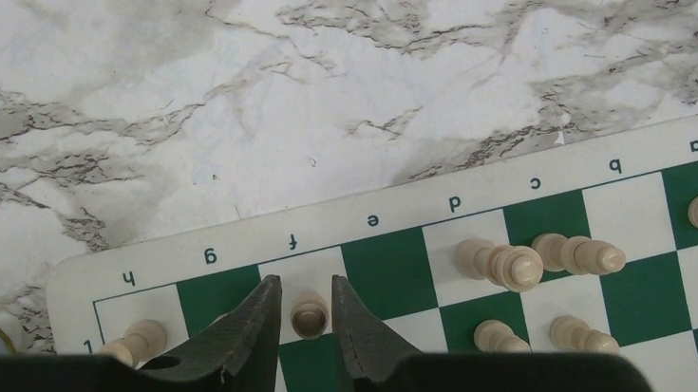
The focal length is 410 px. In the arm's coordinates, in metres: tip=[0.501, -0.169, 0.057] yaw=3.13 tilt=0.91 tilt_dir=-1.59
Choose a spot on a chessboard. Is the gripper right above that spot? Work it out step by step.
Chessboard: pixel (608, 189)
Going straight down, the gripper lands at: (307, 278)
Gap right in the image ≈ 0.135 m
Gap up in the image ≈ 0.040 m
Image right, in the arm's axes = (cos(yaw), sin(yaw)) = (cos(3.13), sin(3.13)) = (-1.000, 0.012)
Image up, in the arm's axes = (-sin(yaw), cos(yaw)) = (-0.012, -1.000)
Move = gap right × image right + gap up × image up = 0.135 × (-1.000, 0.012) + 0.040 × (-0.012, -1.000) = (-0.135, -0.038) m
Goal = tip + move = (0.501, -0.169) + (-0.135, -0.038) = (0.366, -0.207) m
Length of the move = √((-0.135)² + (-0.038)²) = 0.140 m
Lined up (within 0.02 m)? 0.140 ≥ 0.02, so no
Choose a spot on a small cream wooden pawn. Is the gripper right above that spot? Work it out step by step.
Small cream wooden pawn: pixel (572, 334)
Going straight down, the gripper lands at: (307, 278)
Gap right in the image ≈ 0.111 m
Gap up in the image ≈ -0.023 m
Image right, in the arm's axes = (cos(yaw), sin(yaw)) = (cos(3.13), sin(3.13)) = (-1.000, 0.012)
Image up, in the arm's axes = (-sin(yaw), cos(yaw)) = (-0.012, -1.000)
Move = gap right × image right + gap up × image up = 0.111 × (-1.000, 0.012) + (-0.023) × (-0.012, -1.000) = (-0.111, 0.024) m
Goal = tip + move = (0.501, -0.169) + (-0.111, 0.024) = (0.390, -0.145) m
Length of the move = √((-0.111)² + 0.024²) = 0.114 m
Lined up (within 0.02 m)? 0.114 ≥ 0.02, so no
